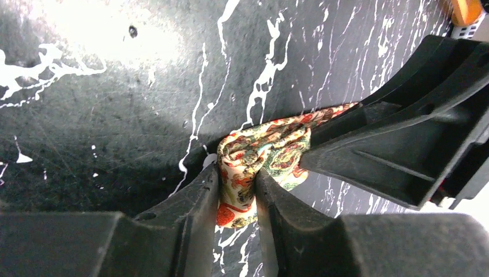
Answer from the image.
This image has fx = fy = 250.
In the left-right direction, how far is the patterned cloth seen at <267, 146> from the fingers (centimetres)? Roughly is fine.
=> right: 2 cm
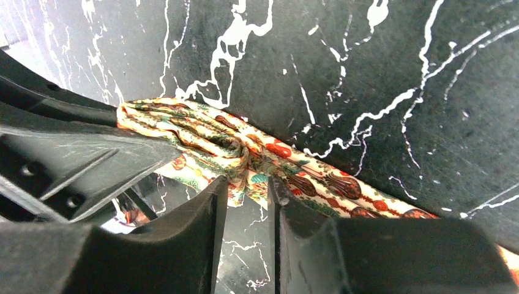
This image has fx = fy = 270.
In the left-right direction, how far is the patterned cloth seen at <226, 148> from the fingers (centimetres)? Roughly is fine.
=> left: 1 cm
